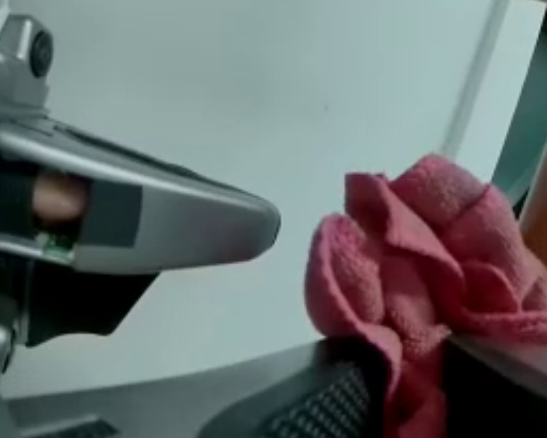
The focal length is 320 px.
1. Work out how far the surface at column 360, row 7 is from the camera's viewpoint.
37.8 centimeters
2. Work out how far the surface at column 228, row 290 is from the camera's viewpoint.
46.9 centimeters
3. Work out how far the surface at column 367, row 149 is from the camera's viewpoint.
43.5 centimeters
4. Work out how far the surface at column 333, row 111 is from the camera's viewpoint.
41.7 centimeters
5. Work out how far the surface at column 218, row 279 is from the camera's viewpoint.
46.3 centimeters
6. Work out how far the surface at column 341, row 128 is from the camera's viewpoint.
42.3 centimeters
